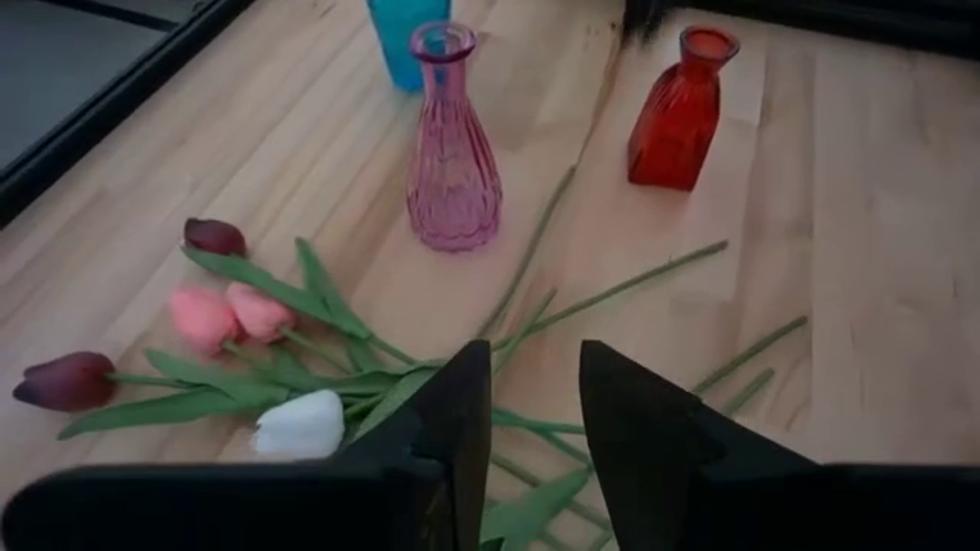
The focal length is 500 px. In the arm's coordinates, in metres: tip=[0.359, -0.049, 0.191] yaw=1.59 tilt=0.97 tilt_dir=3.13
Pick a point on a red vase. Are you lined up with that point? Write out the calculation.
Red vase: at (676, 127)
Spot straight below the gripper: (497, 521)
Error right in the picture ≈ 0.123 m
Error up in the picture ≈ 0.243 m
Picture right, in the arm's axes = (cos(yaw), sin(yaw)) = (cos(1.59), sin(1.59)) = (-0.019, 1.000)
Picture up, in the arm's axes = (-sin(yaw), cos(yaw)) = (-1.000, -0.019)
Move = error right × picture right + error up × picture up = 0.123 × (-0.019, 1.000) + 0.243 × (-1.000, -0.019) = (-0.245, 0.118) m
Target = tip + move = (0.359, -0.049) + (-0.245, 0.118) = (0.114, 0.069) m
Distance to move = √((-0.245)² + 0.118²) = 0.272 m
Lined up (within 0.02 m)? 0.272 ≥ 0.02, so no
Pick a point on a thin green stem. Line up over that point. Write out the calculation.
Thin green stem: at (487, 326)
Spot straight below the gripper: (497, 521)
Error right in the picture ≈ -0.007 m
Error up in the picture ≈ 0.117 m
Picture right, in the arm's axes = (cos(yaw), sin(yaw)) = (cos(1.59), sin(1.59)) = (-0.019, 1.000)
Picture up, in the arm's axes = (-sin(yaw), cos(yaw)) = (-1.000, -0.019)
Move = error right × picture right + error up × picture up = -0.007 × (-0.019, 1.000) + 0.117 × (-1.000, -0.019) = (-0.117, -0.009) m
Target = tip + move = (0.359, -0.049) + (-0.117, -0.009) = (0.242, -0.058) m
Distance to move = √((-0.117)² + (-0.009)²) = 0.117 m
Lined up before moving (within 0.02 m)? 0.117 ≥ 0.02, so no
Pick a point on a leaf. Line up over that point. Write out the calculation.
Leaf: at (199, 403)
Spot straight below the gripper: (497, 521)
Error right in the picture ≈ -0.179 m
Error up in the picture ≈ 0.062 m
Picture right, in the arm's axes = (cos(yaw), sin(yaw)) = (cos(1.59), sin(1.59)) = (-0.019, 1.000)
Picture up, in the arm's axes = (-sin(yaw), cos(yaw)) = (-1.000, -0.019)
Move = error right × picture right + error up × picture up = -0.179 × (-0.019, 1.000) + 0.062 × (-1.000, -0.019) = (-0.059, -0.180) m
Target = tip + move = (0.359, -0.049) + (-0.059, -0.180) = (0.300, -0.229) m
Distance to move = √((-0.059)² + (-0.180)²) = 0.189 m
Lined up before moving (within 0.02 m)? 0.189 ≥ 0.02, so no
